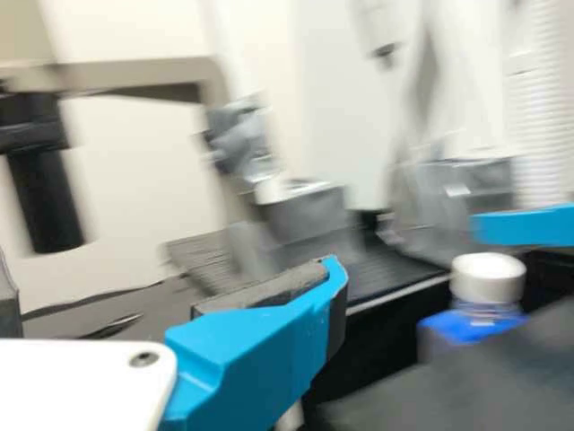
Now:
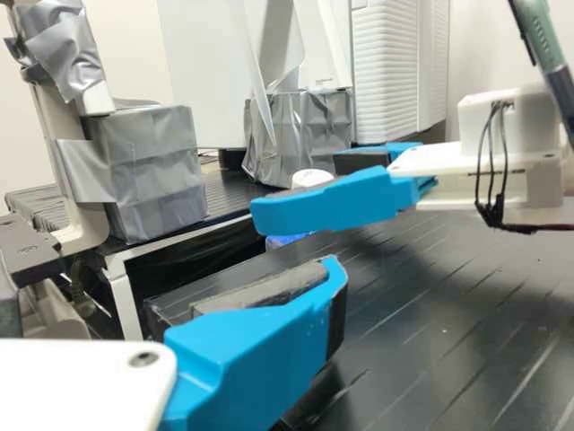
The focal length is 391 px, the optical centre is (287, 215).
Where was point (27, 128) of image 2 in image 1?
[178, 186]
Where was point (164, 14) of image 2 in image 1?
[305, 86]
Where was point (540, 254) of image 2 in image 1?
out of view
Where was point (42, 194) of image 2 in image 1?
[190, 248]
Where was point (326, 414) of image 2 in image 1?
out of view
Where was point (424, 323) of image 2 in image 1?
out of view
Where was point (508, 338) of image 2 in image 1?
out of view
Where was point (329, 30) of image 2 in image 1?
[487, 97]
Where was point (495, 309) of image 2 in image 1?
out of view
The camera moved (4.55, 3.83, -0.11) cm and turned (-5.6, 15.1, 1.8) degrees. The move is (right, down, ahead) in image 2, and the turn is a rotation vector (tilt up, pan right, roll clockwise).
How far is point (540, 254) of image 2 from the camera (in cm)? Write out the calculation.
Same point in image 1: out of view, so can't triangulate
Estimated depth ≈ 25.7 cm
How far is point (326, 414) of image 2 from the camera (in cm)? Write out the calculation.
Same point in image 1: out of view, so can't triangulate
Estimated depth ≈ 14.5 cm
